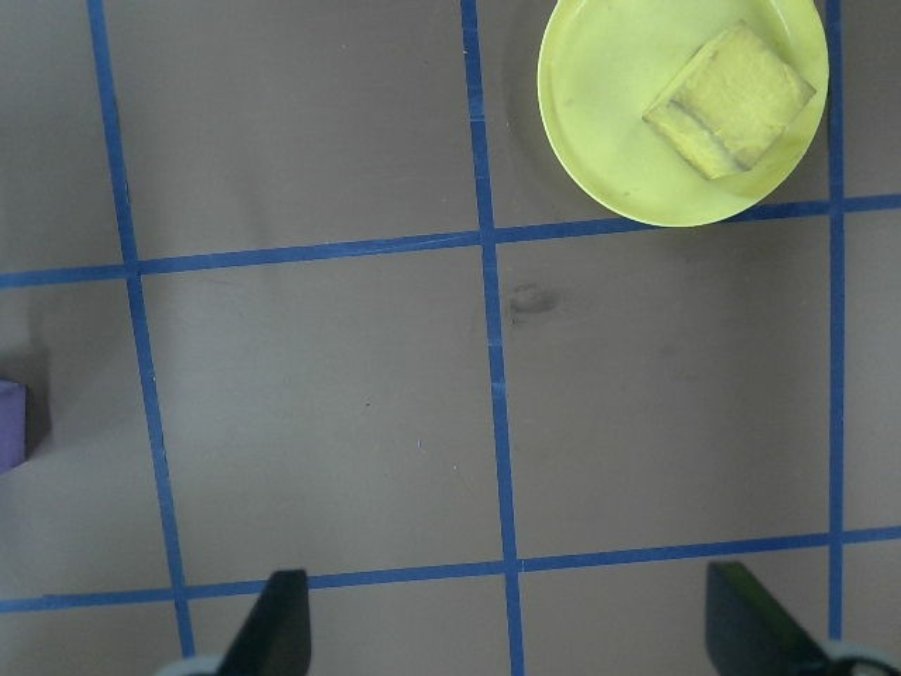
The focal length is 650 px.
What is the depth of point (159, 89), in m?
0.423
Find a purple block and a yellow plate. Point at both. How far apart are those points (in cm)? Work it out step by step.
Purple block: pixel (10, 390), depth ≈ 43.7 cm
Yellow plate: pixel (611, 52), depth ≈ 41.8 cm
Offset in the image plane ≈ 45.6 cm
Depth offset = 43.7 - 41.8 = 1.9 cm
Total distance = √(offset in the image plane² + depth offset²) = √(45.6² + 1.9²) = 45.6 cm
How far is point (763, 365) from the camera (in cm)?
45.2
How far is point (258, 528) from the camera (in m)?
0.467
